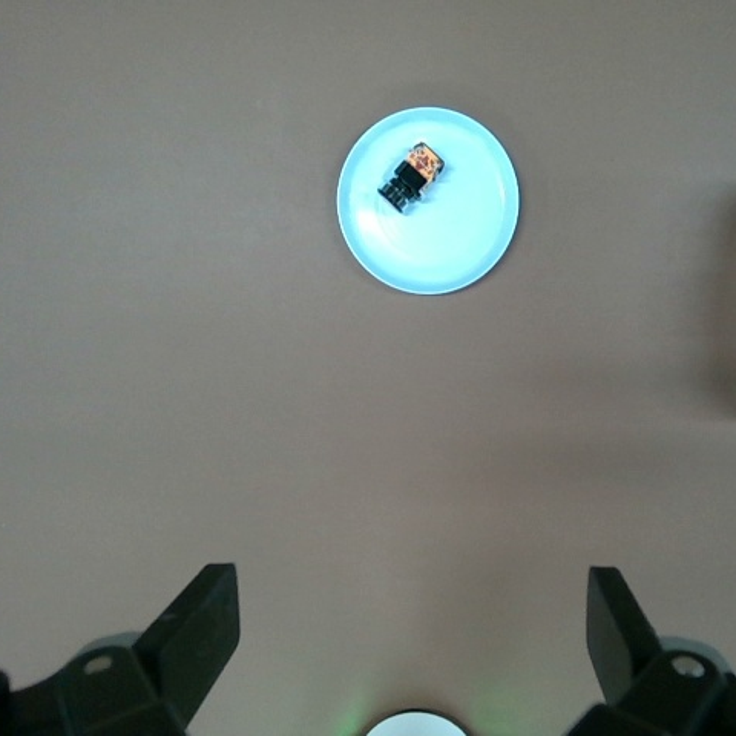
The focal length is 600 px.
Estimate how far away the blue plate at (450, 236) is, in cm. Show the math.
True size ≈ 18.6 cm
Opposite edges: (428, 108), (428, 293)
Size in pixels = 293 - 108 = 185 px
Depth = focal length · true size / size in pixels = 600 · 18.6 / 185 = 60.3 cm
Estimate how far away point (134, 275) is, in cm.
63.2
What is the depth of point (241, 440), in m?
0.66
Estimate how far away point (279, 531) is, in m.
0.68
